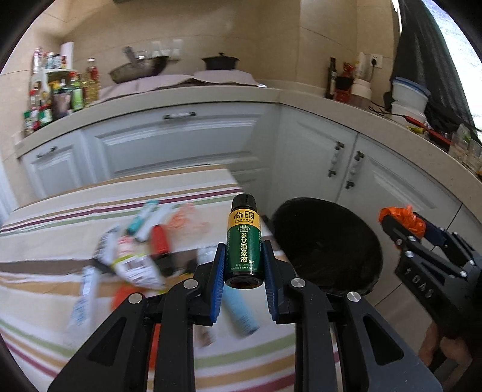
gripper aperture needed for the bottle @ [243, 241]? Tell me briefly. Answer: From the image, the width of the bottle @ [243, 241] is estimated at 0.9 in.
